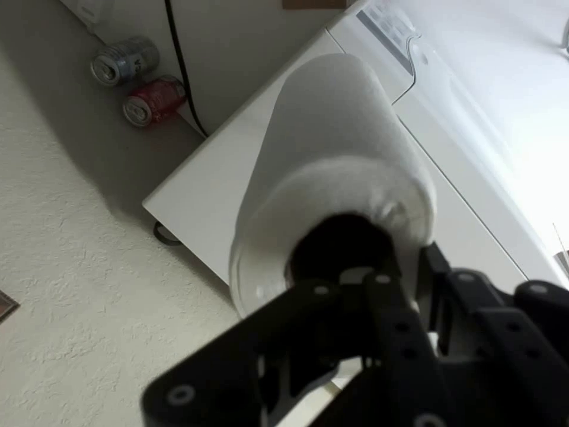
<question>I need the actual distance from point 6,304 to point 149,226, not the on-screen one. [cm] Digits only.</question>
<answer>22.9</answer>
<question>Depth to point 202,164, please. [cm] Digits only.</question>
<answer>54.3</answer>
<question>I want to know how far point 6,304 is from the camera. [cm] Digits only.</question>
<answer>50.1</answer>
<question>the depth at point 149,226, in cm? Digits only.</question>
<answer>69.4</answer>
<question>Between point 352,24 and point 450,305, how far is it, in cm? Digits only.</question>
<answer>37.2</answer>
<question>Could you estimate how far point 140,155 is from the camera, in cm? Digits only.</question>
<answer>76.3</answer>
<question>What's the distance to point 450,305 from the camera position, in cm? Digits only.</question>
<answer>11.7</answer>
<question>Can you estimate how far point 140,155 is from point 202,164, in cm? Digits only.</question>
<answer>26.6</answer>
